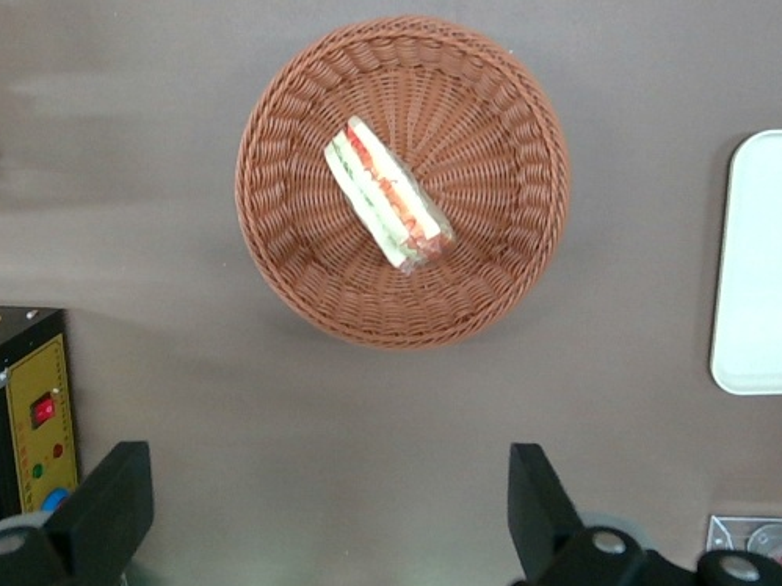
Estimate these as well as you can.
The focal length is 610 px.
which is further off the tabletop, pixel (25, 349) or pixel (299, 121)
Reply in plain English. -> Pixel (25, 349) is higher.
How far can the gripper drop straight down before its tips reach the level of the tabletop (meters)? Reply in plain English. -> I'd estimate 0.443 meters.
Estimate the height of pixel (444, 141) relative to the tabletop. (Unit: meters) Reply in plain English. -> Its height is 0.017 meters.
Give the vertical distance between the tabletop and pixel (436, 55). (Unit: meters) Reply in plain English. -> It's 0.034 meters up.
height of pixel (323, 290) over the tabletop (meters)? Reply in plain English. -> Its height is 0.030 meters.
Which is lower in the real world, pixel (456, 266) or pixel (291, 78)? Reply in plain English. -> Pixel (456, 266) is lower.
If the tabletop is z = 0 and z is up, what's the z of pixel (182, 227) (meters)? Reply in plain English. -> It's 0.000 meters up.
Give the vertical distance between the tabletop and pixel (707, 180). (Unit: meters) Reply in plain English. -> Its height is 0.000 meters.
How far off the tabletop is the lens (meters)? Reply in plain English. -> The camera is at 0.590 meters.
